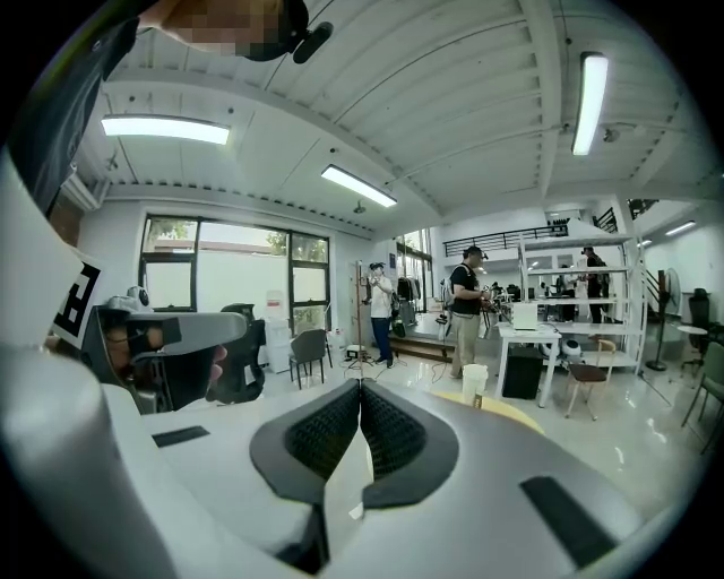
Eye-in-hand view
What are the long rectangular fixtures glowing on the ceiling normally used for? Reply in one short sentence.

They are used to light up the room.

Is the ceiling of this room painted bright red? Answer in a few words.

No, it's whitish.

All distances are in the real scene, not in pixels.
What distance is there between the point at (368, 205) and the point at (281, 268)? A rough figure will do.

2.1 meters

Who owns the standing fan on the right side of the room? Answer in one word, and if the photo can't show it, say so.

Unknown

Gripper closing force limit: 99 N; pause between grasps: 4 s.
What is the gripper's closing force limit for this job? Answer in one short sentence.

The gripper's closing force limit is 99 N.

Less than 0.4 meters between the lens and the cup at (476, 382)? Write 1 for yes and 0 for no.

0

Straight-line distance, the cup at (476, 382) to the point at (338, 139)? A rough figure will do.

2.1 meters

